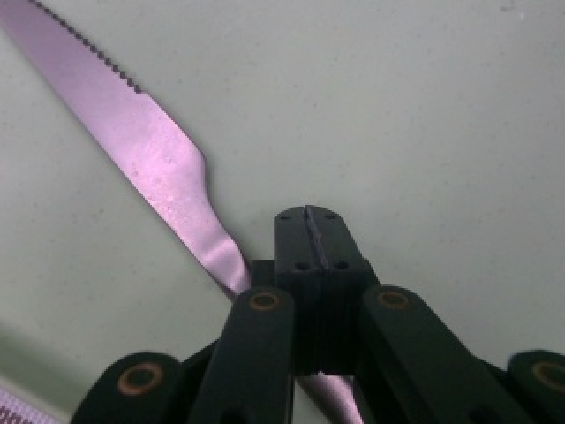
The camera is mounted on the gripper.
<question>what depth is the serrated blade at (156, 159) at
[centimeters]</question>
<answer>11.4 centimeters</answer>
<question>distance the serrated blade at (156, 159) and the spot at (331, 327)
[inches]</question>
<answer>2.8 inches</answer>
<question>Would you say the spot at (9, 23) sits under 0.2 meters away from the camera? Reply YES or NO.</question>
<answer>YES</answer>
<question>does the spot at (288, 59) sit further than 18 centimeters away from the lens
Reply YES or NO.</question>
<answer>NO</answer>
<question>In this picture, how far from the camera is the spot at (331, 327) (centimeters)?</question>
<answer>7.7 centimeters</answer>
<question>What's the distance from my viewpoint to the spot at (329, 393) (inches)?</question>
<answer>3.6 inches</answer>
